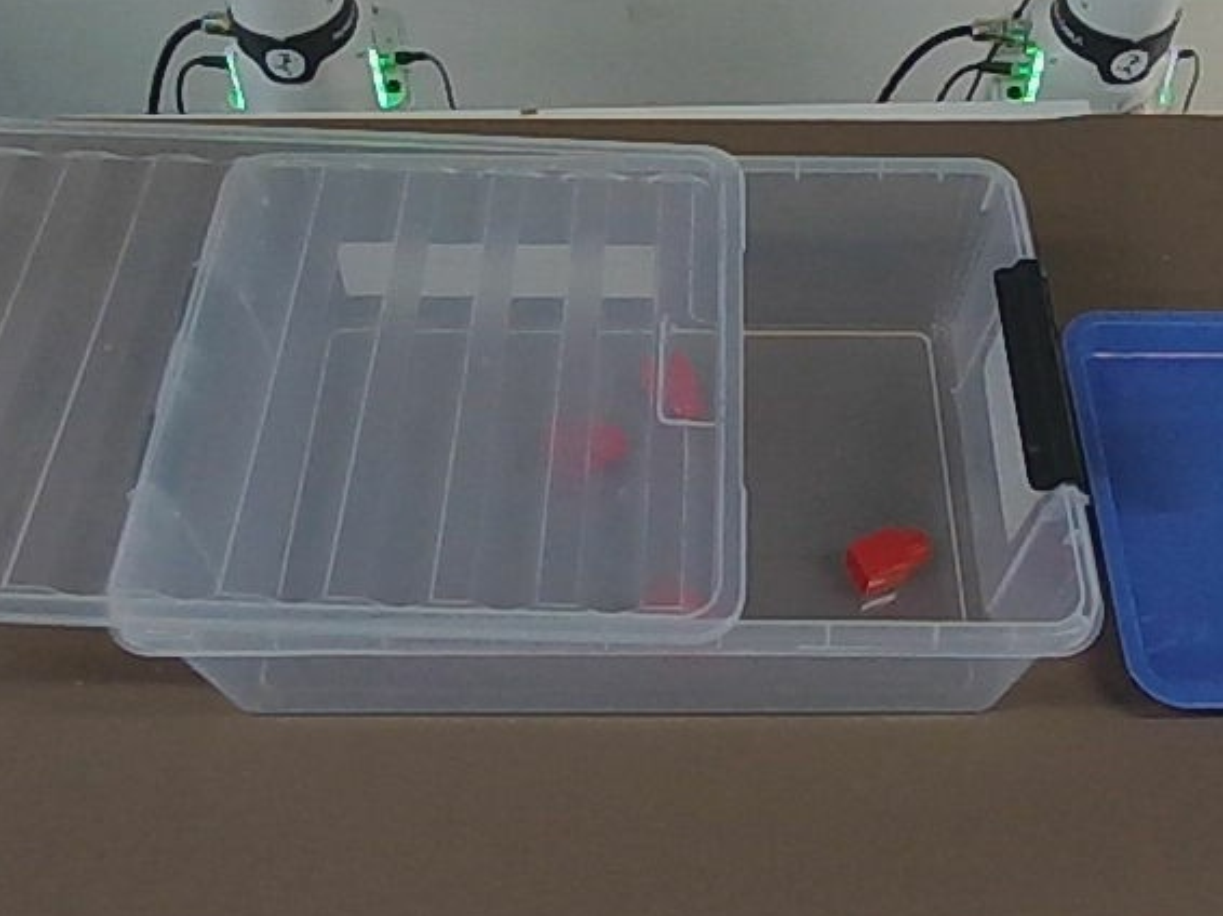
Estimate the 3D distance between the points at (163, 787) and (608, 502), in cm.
36.6
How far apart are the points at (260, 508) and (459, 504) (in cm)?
11.8
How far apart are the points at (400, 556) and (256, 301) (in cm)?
23.2
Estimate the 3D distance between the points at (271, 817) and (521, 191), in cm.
45.5
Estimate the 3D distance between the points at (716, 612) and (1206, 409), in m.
0.503
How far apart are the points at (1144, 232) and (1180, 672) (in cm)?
41.6
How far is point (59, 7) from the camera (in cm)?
186.0
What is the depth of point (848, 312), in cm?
111.7
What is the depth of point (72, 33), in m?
1.913
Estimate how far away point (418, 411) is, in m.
0.838
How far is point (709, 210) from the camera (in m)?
0.945
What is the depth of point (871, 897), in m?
0.842
